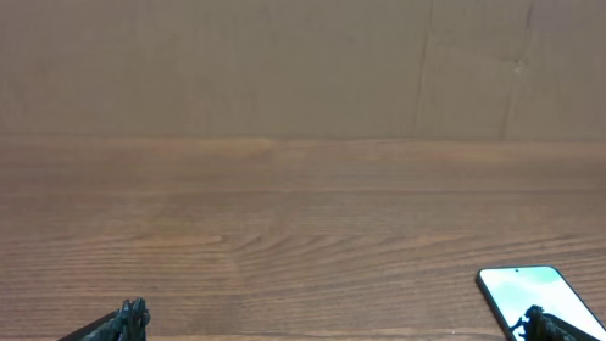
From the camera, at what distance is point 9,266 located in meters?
0.370

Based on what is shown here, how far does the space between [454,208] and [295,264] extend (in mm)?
201

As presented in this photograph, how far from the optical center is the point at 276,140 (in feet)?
2.018

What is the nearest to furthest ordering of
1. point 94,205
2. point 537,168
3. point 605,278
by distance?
point 605,278 → point 94,205 → point 537,168

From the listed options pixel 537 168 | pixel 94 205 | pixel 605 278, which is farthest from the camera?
pixel 537 168

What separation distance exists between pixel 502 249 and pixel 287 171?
0.279 meters

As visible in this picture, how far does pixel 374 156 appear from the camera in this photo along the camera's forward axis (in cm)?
56.5

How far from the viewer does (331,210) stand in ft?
1.453

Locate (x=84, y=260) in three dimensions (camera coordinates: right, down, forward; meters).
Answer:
(-0.197, 0.082, 0.374)

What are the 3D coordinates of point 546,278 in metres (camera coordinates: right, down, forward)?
(0.214, 0.094, 0.324)

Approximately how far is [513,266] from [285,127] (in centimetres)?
38.0

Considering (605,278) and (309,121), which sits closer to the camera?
(605,278)

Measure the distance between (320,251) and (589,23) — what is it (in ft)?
1.682

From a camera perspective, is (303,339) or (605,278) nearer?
(303,339)

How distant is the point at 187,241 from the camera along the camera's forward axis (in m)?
0.395

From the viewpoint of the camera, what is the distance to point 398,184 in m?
0.492

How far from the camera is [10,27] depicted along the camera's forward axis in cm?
56.5

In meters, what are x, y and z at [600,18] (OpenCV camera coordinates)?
(0.423, -0.217, 0.533)

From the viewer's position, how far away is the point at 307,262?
0.365 m

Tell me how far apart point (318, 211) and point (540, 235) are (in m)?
0.238

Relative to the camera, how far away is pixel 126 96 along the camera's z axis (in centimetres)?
60.5

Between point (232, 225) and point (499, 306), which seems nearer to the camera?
point (499, 306)

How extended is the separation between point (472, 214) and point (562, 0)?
346mm
